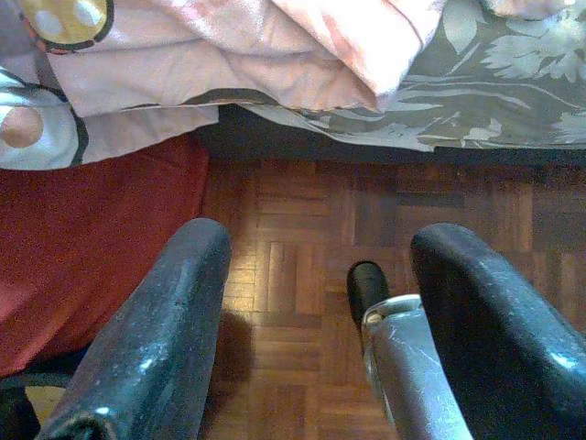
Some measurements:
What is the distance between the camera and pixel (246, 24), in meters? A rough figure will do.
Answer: 0.26 meters
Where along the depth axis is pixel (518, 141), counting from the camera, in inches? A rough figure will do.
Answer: 18 inches
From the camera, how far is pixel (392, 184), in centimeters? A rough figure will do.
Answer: 68 centimeters
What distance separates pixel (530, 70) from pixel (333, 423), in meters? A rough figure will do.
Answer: 0.62 meters
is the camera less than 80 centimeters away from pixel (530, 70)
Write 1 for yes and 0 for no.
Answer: 1
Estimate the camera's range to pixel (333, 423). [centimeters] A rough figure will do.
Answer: 66 centimeters
